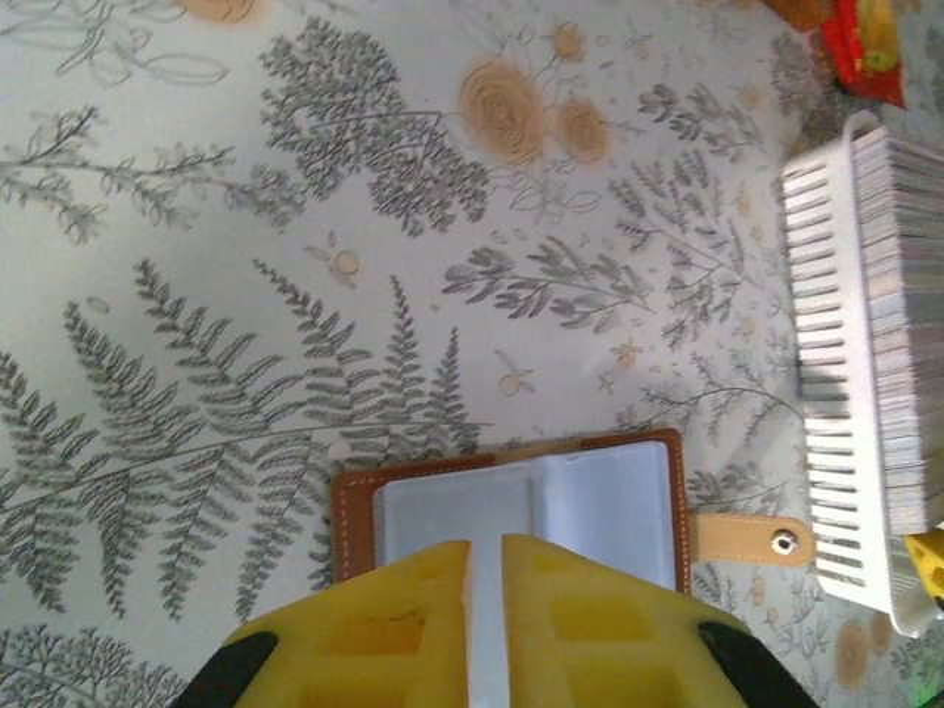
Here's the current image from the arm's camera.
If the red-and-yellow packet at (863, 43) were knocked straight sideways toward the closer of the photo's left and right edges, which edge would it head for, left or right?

Right.

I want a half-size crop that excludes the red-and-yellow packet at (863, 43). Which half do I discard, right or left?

Right.

